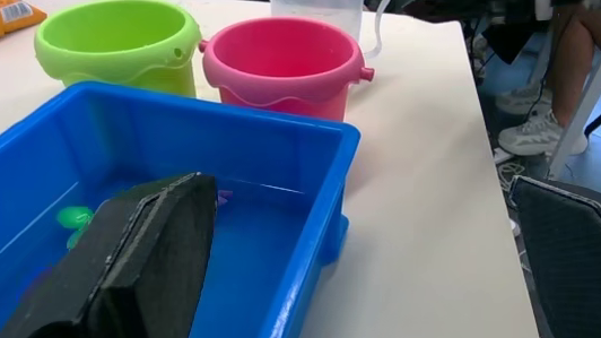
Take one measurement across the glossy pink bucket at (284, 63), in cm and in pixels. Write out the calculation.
Real size ≈ 12.4 cm
Endpoints: (202, 51), (371, 77)
Apparent size = √((371 - 202)² + (77 - 51)²) = 171 px
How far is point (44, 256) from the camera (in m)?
0.276
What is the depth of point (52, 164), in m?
0.276
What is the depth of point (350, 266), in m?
0.299
